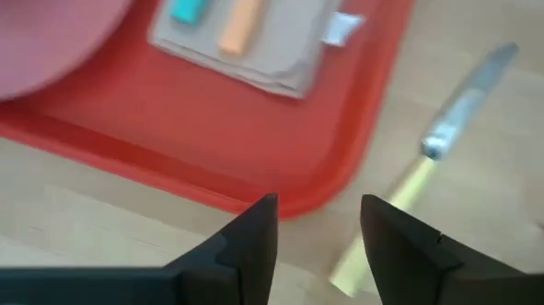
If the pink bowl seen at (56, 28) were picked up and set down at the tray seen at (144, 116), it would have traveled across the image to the right.
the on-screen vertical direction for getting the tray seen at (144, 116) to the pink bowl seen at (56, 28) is up
